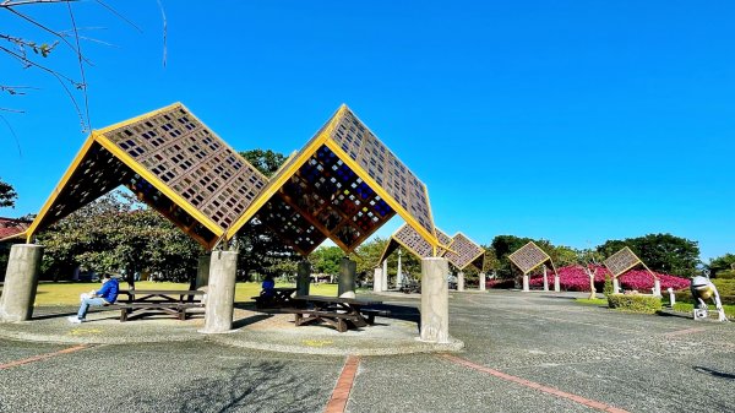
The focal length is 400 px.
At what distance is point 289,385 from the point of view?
543 centimetres

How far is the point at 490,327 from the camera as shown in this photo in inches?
486

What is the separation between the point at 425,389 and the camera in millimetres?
5477

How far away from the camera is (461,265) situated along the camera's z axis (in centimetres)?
3666

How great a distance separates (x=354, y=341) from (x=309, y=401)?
376 centimetres

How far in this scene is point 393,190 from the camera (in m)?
9.24

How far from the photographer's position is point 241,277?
26141mm

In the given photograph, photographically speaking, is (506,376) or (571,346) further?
(571,346)

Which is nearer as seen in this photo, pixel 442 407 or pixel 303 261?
pixel 442 407

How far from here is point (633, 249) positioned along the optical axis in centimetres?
6544

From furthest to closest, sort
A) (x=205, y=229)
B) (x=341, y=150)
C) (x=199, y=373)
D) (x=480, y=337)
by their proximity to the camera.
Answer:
(x=205, y=229), (x=480, y=337), (x=341, y=150), (x=199, y=373)

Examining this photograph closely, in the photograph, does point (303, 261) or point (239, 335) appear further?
point (303, 261)

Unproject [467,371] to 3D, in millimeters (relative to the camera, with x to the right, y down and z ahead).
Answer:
(1641, 2718, 6496)

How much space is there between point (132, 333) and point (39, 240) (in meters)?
19.7

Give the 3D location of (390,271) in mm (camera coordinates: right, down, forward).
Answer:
(2804, 8033, 48906)

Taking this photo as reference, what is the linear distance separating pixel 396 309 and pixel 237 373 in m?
11.4

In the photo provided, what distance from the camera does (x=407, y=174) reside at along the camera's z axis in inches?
487

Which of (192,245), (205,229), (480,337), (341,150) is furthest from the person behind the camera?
(192,245)

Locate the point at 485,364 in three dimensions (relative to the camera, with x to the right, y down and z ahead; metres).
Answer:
(2.12, 2.84, 7.10)

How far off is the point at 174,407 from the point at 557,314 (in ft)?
56.6

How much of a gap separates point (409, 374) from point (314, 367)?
1.57m

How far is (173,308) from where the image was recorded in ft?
34.6

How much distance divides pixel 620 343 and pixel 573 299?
22471 millimetres
